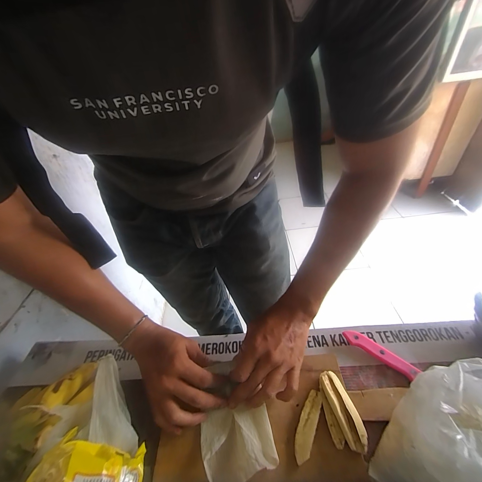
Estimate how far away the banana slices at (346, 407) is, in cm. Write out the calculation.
Edges: (323, 372), (366, 454)
Actual span ≈ 12.0 cm
Span in pixels = √((366 - 323)² + (454 - 372)²) = 93 px
Focal length ≈ 240 px
Distance from the camera = focal length · actual span / span in pixels = 240 · 12.0 / 93 = 31.0 cm
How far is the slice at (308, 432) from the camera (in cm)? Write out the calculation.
Edges: (316, 390), (298, 465)
Actual span ≈ 9.9 cm
Span in pixels = √((316 - 298)² + (465 - 390)²) = 77 px
Distance from the camera = focal length · actual span / span in pixels = 240 · 9.9 / 77 = 30.9 cm
